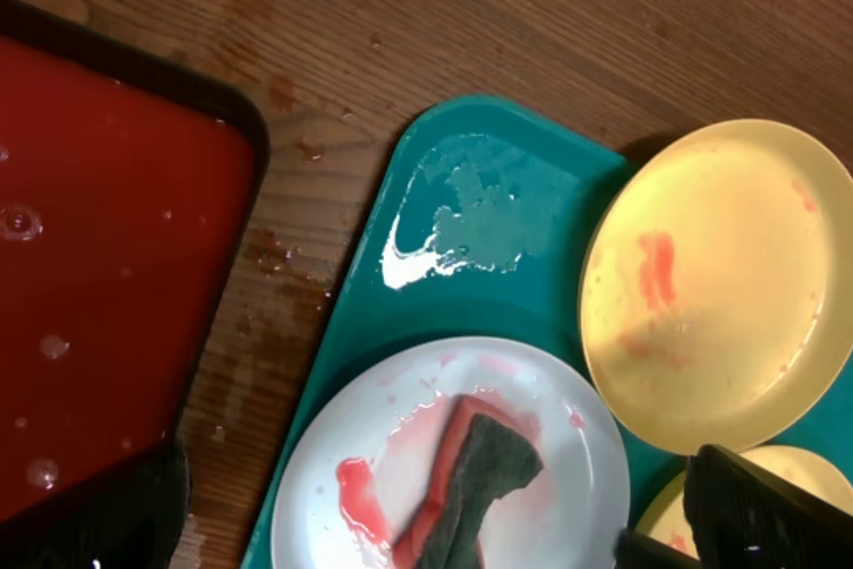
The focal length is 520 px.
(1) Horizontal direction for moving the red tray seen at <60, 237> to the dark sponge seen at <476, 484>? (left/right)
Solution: right
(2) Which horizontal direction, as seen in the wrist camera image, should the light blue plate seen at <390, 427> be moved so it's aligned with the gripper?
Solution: right
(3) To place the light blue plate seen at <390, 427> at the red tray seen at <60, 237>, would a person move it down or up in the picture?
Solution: up
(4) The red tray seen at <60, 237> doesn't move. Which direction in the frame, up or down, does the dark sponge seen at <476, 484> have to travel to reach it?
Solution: up
